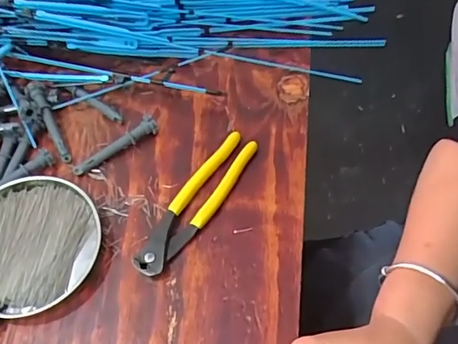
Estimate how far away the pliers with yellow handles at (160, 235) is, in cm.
46.4
